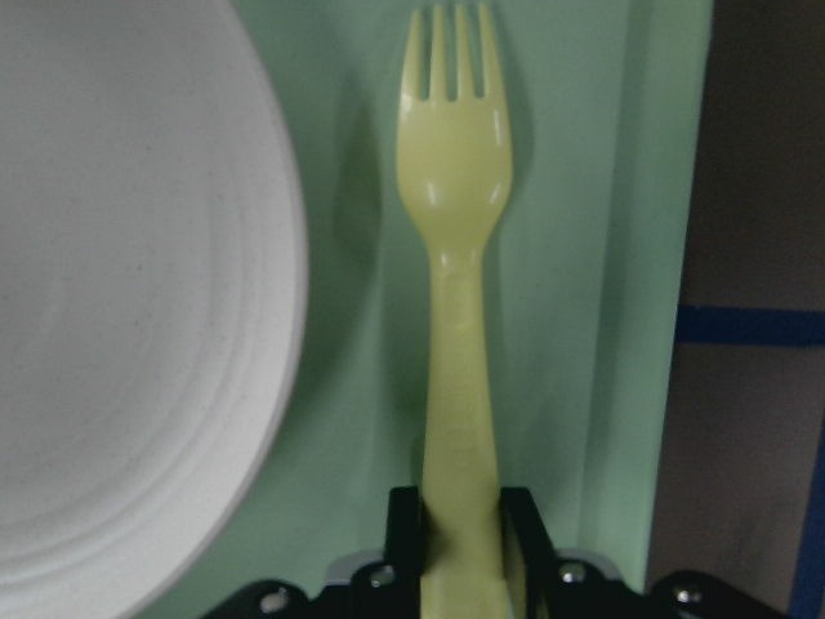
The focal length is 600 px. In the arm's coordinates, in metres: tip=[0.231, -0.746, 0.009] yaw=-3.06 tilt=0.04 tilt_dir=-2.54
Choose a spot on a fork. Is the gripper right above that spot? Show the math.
Fork: at (454, 157)
Going straight down, the gripper lands at: (459, 526)
Error right in the picture ~ -0.001 m
Error up in the picture ~ 0.095 m
Picture right, in the arm's axes = (cos(yaw), sin(yaw)) = (cos(-3.06), sin(-3.06)) = (-0.997, -0.082)
Picture up, in the arm's axes = (-sin(yaw), cos(yaw)) = (0.082, -0.997)
Move = error right * picture right + error up * picture up = -0.001 * (-0.997, -0.082) + 0.095 * (0.082, -0.997) = (0.009, -0.095) m
New position = tip + move = (0.231, -0.746) + (0.009, -0.095) = (0.240, -0.841) m
Length of the move = sqrt(0.009**2 + (-0.095)**2) = 0.095 m
Lined up (within 0.02 m)? 0.095 >= 0.02, so no
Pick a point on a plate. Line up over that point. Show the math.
Plate: at (152, 239)
Going straight down, the gripper lands at: (459, 526)
Error right in the picture ~ -0.075 m
Error up in the picture ~ 0.077 m
Picture right, in the arm's axes = (cos(yaw), sin(yaw)) = (cos(-3.06), sin(-3.06)) = (-0.997, -0.082)
Picture up, in the arm's axes = (-sin(yaw), cos(yaw)) = (0.082, -0.997)
Move = error right * picture right + error up * picture up = -0.075 * (-0.997, -0.082) + 0.077 * (0.082, -0.997) = (0.081, -0.071) m
New position = tip + move = (0.231, -0.746) + (0.081, -0.071) = (0.312, -0.817) m
Length of the move = sqrt(0.081**2 + (-0.071)**2) = 0.108 m
Lined up already (within 0.02 m)? 0.108 >= 0.02, so no
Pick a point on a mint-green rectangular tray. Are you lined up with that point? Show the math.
Mint-green rectangular tray: at (602, 74)
Going straight down, the gripper lands at: (459, 526)
Error right in the picture ~ 0.036 m
Error up in the picture ~ 0.115 m
Picture right, in the arm's axes = (cos(yaw), sin(yaw)) = (cos(-3.06), sin(-3.06)) = (-0.997, -0.082)
Picture up, in the arm's axes = (-sin(yaw), cos(yaw)) = (0.082, -0.997)
Move = error right * picture right + error up * picture up = 0.036 * (-0.997, -0.082) + 0.115 * (0.082, -0.997) = (-0.026, -0.118) m
New position = tip + move = (0.231, -0.746) + (-0.026, -0.118) = (0.205, -0.864) m
Length of the move = sqrt((-0.026)**2 + (-0.118)**2) = 0.121 m
Lined up (within 0.02 m)? 0.121 >= 0.02, so no
